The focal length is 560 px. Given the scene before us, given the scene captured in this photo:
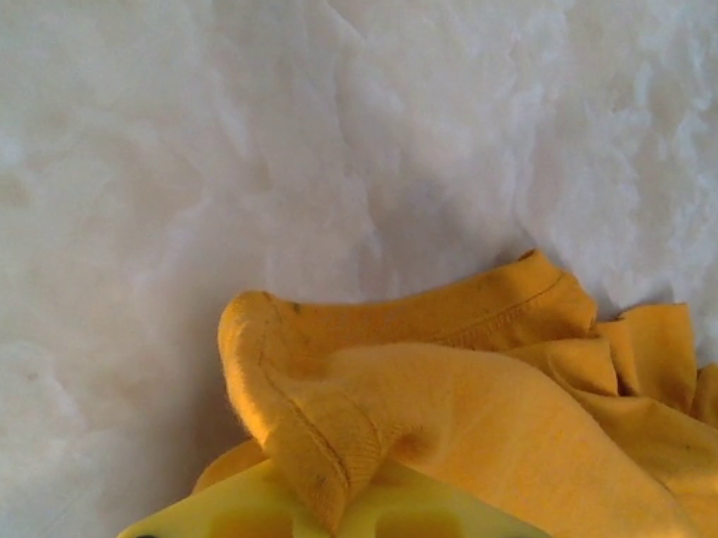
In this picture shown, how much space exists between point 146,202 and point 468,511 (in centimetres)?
14.0

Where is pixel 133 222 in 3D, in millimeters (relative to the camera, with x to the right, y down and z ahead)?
(-71, -15, 171)

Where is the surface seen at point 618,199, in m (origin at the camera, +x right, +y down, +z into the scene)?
(0.140, -0.037, 0.306)

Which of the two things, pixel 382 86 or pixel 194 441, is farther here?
pixel 382 86

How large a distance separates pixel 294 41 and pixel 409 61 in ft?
0.166

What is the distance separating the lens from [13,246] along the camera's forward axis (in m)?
0.153

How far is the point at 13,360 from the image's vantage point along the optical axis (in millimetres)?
156

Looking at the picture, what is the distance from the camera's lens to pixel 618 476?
21.5 cm

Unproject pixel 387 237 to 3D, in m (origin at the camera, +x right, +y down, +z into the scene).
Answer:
(0.011, -0.012, 0.225)

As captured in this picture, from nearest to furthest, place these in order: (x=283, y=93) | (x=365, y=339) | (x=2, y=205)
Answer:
(x=2, y=205) → (x=283, y=93) → (x=365, y=339)

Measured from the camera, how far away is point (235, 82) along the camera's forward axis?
18.6cm

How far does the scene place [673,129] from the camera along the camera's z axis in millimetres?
329

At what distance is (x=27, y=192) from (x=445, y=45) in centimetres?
16.8

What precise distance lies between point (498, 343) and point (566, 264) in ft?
0.219

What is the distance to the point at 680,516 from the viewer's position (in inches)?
9.35

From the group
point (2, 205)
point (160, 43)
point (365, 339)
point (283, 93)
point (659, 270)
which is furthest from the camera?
point (659, 270)

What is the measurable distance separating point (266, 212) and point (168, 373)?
0.211 ft

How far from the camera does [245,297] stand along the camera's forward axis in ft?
0.621

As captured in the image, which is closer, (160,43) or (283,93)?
(160,43)

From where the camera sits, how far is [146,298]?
0.175 metres

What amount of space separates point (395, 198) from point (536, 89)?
0.096 metres

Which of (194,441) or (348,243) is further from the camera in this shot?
(348,243)

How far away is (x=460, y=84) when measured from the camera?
239 millimetres
